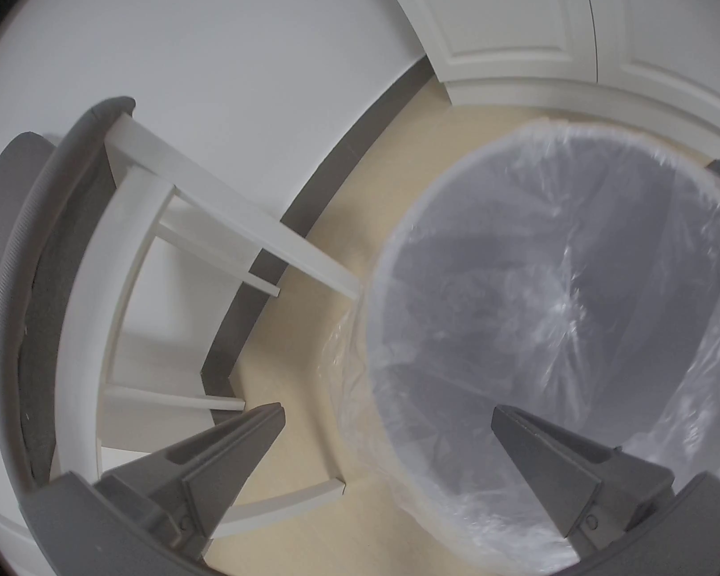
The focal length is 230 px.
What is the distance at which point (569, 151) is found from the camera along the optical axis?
9.3 centimetres

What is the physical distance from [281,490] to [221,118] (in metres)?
0.829

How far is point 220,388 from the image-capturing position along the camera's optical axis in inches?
22.83

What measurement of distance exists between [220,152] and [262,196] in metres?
0.150

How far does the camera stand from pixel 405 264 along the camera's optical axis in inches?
5.41

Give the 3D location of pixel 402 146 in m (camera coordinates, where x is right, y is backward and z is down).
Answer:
(0.113, -0.585, -0.404)

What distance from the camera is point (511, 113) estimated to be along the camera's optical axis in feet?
1.352

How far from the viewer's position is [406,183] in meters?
0.512

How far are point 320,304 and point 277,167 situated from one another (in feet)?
1.199

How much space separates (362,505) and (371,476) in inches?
2.32

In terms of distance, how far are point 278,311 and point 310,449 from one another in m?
0.350

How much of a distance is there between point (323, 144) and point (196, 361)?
2.303ft

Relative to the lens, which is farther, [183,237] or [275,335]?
[275,335]

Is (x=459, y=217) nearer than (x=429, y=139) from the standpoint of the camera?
Yes

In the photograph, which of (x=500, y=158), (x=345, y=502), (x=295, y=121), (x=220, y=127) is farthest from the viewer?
(x=295, y=121)

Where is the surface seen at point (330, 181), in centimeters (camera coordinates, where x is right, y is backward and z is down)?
(-9.1, -64.4, -31.2)

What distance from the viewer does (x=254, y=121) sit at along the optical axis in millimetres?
455

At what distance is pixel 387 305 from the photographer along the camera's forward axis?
0.131 m

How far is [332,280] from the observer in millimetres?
284

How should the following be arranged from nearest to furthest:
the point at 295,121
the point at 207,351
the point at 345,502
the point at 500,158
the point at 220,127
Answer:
the point at 500,158, the point at 345,502, the point at 220,127, the point at 295,121, the point at 207,351

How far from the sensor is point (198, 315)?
53.8 cm

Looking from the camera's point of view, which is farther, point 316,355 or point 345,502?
point 316,355

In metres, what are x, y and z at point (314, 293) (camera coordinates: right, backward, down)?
(-0.107, -0.544, 0.013)
